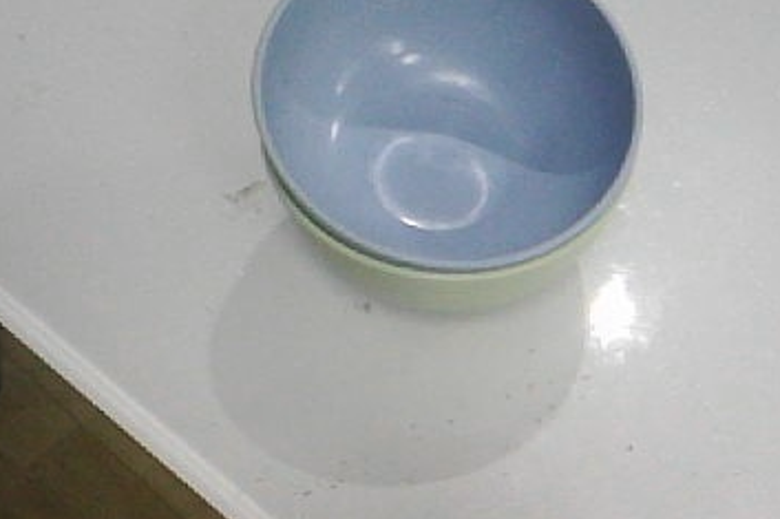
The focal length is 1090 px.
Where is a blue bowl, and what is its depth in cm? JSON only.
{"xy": [449, 87], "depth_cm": 43.2}
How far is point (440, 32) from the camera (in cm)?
42.1
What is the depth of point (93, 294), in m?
0.42
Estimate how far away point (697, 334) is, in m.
0.42
